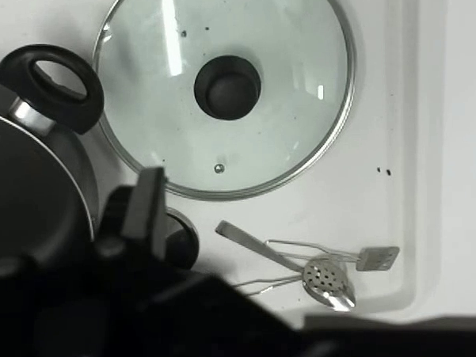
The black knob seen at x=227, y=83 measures 60 mm across.
